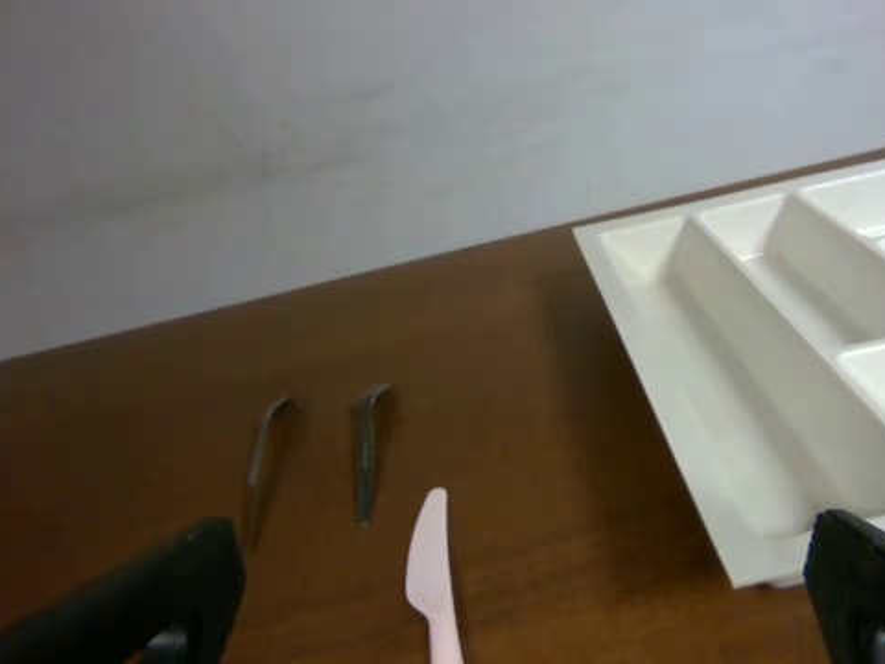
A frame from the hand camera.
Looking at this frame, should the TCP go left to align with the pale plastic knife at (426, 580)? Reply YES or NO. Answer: YES
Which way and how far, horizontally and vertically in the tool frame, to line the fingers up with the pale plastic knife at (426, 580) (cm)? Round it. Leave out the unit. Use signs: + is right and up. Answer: -5, -16
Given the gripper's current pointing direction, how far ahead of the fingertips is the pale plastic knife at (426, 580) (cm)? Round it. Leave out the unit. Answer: 14
